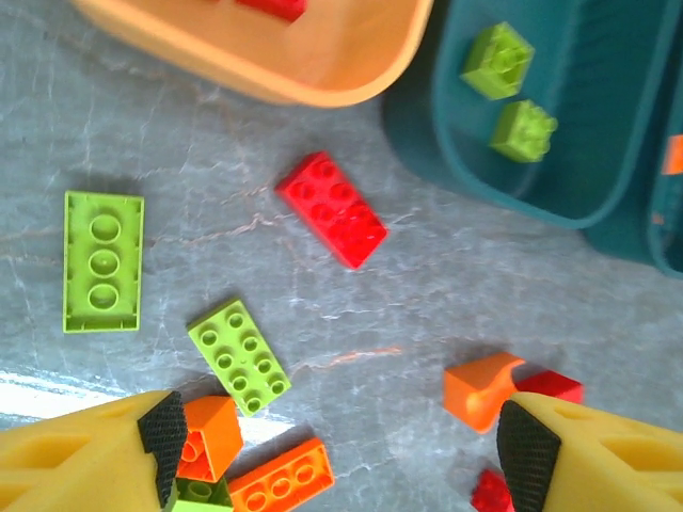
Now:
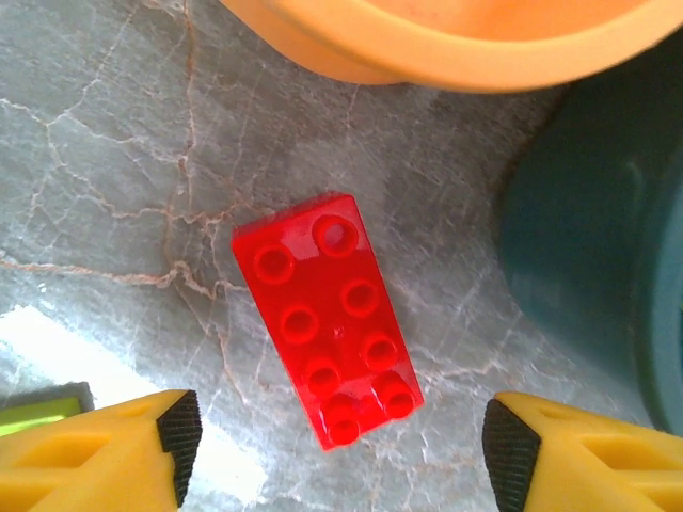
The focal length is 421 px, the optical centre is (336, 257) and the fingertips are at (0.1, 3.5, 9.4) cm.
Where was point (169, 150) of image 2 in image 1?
[233, 164]
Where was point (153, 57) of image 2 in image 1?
[211, 124]
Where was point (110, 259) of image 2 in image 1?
[226, 224]
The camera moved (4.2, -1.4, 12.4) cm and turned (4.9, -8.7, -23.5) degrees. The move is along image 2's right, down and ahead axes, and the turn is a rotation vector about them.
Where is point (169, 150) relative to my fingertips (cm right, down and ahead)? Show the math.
In image 1: (233, 164)
Lens distortion: small
Without the rotation = (233, 164) rotated by (-4.9, 8.7, 23.5) degrees = (335, 182)
Shift in x = 335 - 169 = 166 px
Pixels from centre = 335 - 336 = -1 px
Depth = (focal length × move right - pixels from centre × move ahead) / shift = (421 × 4.2 - (-1) × 12.4) / 166 = (1768.2 - (-12.4)) / 166 = 1780.6 / 166 = 10.7 cm
Right of the camera = (x - centre x) × depth / focal length = (169 - 336) × 10.7 / 421 = -4.2 cm
Down from the camera = (y - centre y) × depth / focal length = (150 - 257) × 10.7 / 421 = -2.7 cm
From the fingertips = (right, down, depth) - fingertips = (-4.2, -2.7, 10.7) - (0.1, 3.5, 9.4) = (-4.3, -6.2, 1.3) cm
Between the fingers? no
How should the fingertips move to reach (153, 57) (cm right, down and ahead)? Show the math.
In image 1: (211, 124)
Lens distortion: small
Without the rotation = (211, 124) rotated by (-4.9, 8.7, 23.5) degrees = (331, 140)
Shift in x = 331 - 153 = 178 px
Pixels from centre = 331 - 336 = -5 px
Depth = (focal length × move right - pixels from centre × move ahead) / shift = (421 × 4.2 - (-5) × 12.4) / 178 = (1768.2 - (-62)) / 178 = 1830.2 / 178 = 10.3 cm
Right of the camera = (x - centre x) × depth / focal length = (153 - 336) × 10.3 / 421 = -4.5 cm
Down from the camera = (y - centre y) × depth / focal length = (57 - 257) × 10.3 / 421 = -4.9 cm
From the fingertips = (right, down, depth) - fingertips = (-4.5, -4.9, 10.3) - (0.1, 3.5, 9.4) = (-4.6, -8.4, 0.9) cm
Between the fingers? no
